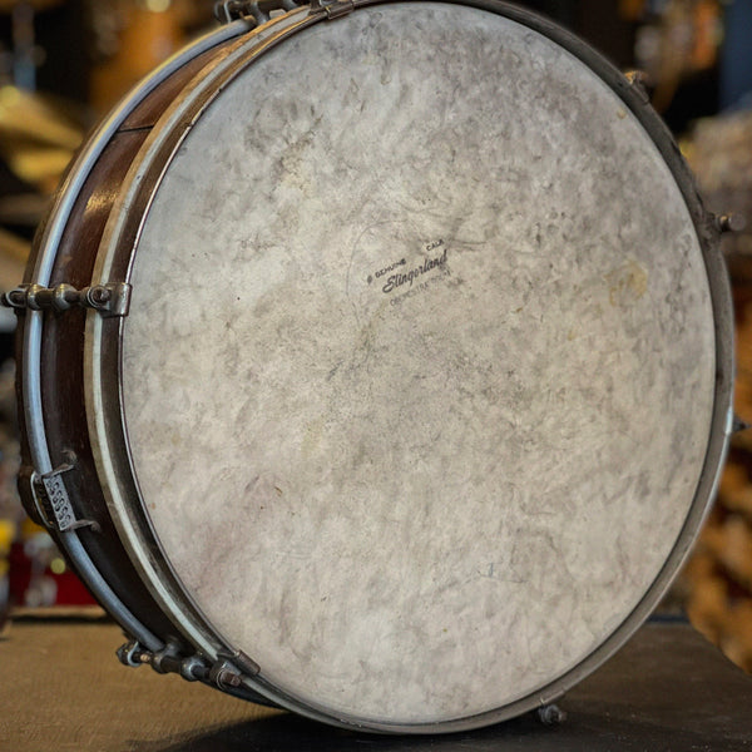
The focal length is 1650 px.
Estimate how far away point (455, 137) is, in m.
0.976
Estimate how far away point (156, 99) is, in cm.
94.4
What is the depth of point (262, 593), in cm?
91.0
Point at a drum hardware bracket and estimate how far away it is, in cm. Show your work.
Position in the image: (54, 500)
Edges: (34, 470), (73, 530)
Size in pixels = √((73 - 34)² + (530 - 470)²) = 72 px
Physical size ≈ 3.9 cm
Depth = focal length · physical size / size in pixels = 1650 · 3.9 / 72 = 89.4 cm
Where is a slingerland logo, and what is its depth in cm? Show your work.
Position in the image: (415, 271)
Edges: (381, 290), (446, 251)
Size in pixels = √((446 - 381)² + (290 - 251)²) = 76 px
Physical size ≈ 4.4 cm
Depth = focal length · physical size / size in pixels = 1650 · 4.4 / 76 = 95.5 cm
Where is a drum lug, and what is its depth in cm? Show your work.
Position in the image: (191, 664)
Edges: (117, 653), (257, 673)
Size in pixels = √((257 - 117)² + (673 - 653)²) = 141 px
Physical size ≈ 7.7 cm
Depth = focal length · physical size / size in pixels = 1650 · 7.7 / 141 = 90.1 cm
